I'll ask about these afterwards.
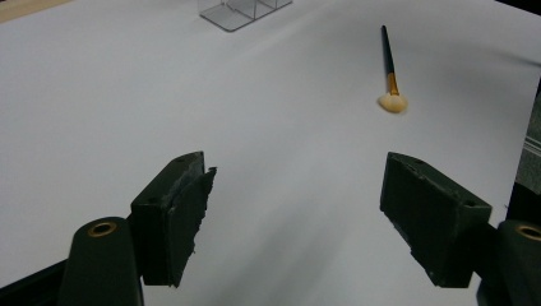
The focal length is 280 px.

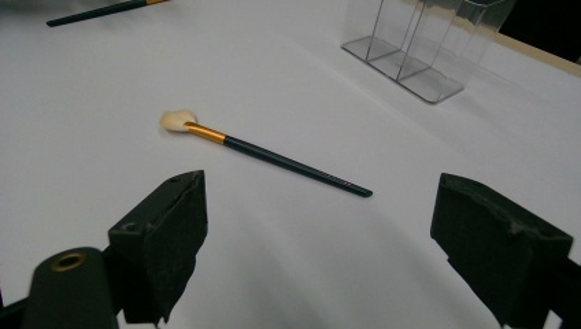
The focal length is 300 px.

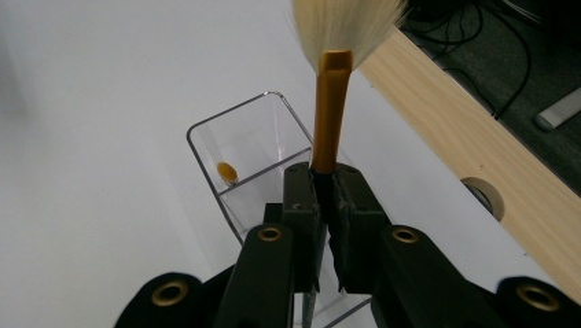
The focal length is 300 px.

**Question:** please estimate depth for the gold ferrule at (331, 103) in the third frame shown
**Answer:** 84 mm

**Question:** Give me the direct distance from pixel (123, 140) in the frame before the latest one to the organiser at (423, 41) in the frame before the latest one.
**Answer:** 251 mm

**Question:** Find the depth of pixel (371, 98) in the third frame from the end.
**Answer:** 285 mm

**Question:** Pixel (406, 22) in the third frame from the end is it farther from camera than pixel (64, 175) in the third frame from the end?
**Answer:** yes

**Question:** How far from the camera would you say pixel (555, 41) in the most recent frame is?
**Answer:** 1383 mm

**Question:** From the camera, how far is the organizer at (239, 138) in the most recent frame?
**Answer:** 185 mm

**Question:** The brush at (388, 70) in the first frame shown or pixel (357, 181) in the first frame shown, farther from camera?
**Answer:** the brush at (388, 70) in the first frame shown

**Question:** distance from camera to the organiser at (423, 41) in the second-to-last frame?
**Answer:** 248 mm

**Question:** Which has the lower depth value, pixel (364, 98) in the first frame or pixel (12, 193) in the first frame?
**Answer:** pixel (12, 193) in the first frame

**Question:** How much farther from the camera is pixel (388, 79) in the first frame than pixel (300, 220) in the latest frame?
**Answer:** 221 mm

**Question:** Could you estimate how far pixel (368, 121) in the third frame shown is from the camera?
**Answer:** 297 mm

